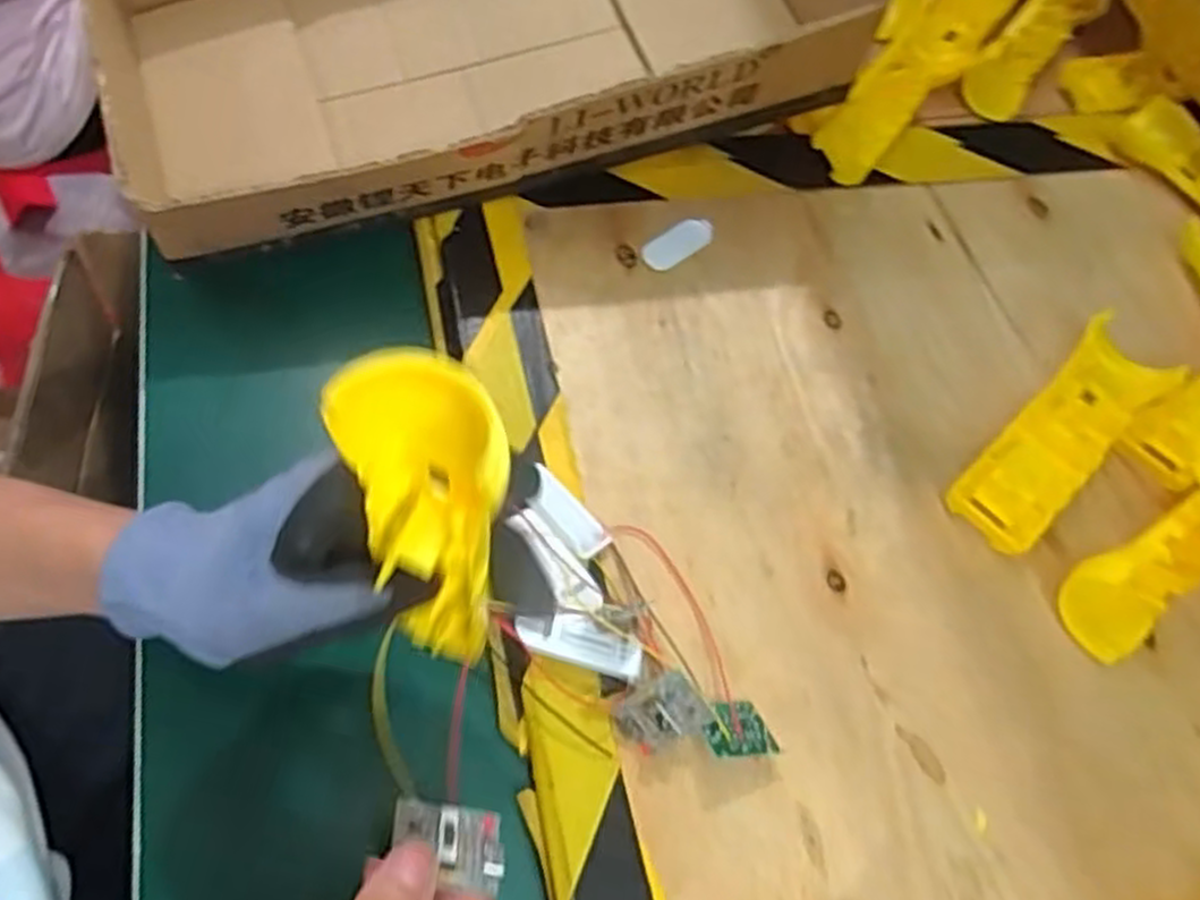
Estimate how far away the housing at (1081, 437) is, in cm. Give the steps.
Edge pixels: (1134, 360), (981, 536)
Real size ≈ 12.3 cm
Apparent size = √((1134 - 981)² + (536 - 360)²) = 233 px
Focal length ≈ 880 px
Distance = focal length × real size / apparent size = 880 × 12.3 / 233 = 46.5 cm
